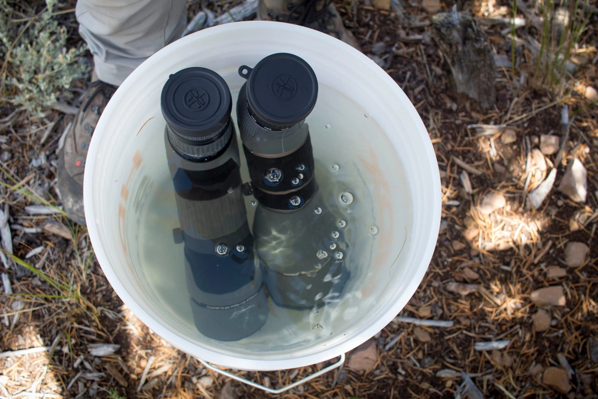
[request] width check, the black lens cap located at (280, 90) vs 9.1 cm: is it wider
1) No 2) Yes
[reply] 1
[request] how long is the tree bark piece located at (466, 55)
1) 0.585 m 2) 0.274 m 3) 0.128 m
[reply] 3
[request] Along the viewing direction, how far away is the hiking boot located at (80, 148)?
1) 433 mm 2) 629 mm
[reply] 2
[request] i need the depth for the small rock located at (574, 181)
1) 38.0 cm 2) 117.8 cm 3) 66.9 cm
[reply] 3
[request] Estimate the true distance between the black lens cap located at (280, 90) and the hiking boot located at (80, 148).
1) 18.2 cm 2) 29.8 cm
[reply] 2
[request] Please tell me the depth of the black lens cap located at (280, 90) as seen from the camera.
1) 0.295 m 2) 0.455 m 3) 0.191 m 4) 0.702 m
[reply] 2
